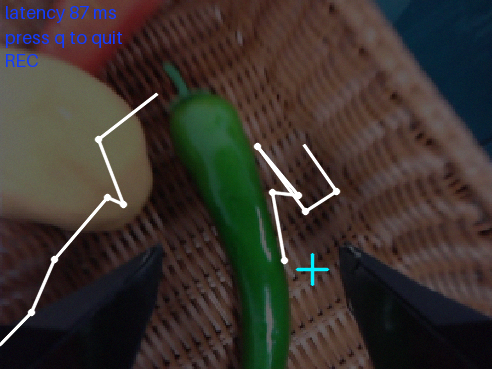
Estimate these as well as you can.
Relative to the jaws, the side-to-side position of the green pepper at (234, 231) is 0.3 inches left.
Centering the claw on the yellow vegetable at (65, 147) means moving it 2.6 inches left and 1.6 inches up.
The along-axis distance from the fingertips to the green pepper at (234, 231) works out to 0.8 inches.
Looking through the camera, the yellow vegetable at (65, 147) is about 4.9 inches away.
